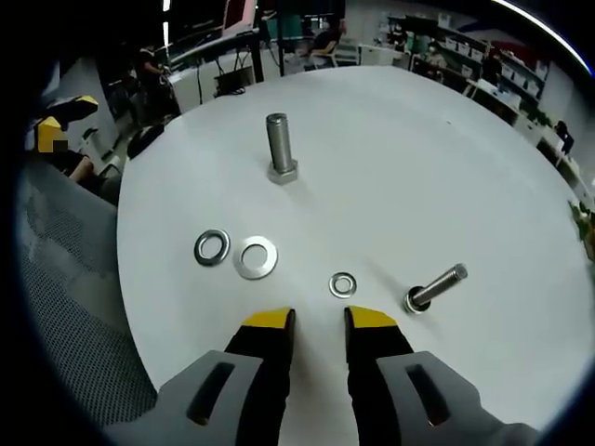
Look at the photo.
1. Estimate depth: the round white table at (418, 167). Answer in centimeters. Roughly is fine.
21 cm.
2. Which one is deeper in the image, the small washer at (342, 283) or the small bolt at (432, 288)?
The small washer.
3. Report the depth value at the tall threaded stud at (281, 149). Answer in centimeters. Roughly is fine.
17 cm.
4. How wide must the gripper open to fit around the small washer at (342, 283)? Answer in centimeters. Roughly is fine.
2 cm.
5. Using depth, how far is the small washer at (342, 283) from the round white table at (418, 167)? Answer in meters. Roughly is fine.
0.17 m.
